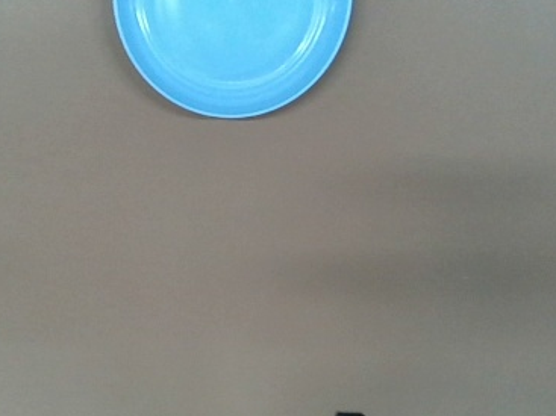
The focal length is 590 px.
In camera coordinates, point (221, 360) has a depth of 621mm.
In camera coordinates, point (429, 206) has a depth of 587mm.
In camera coordinates, point (440, 192) has a depth of 584mm.
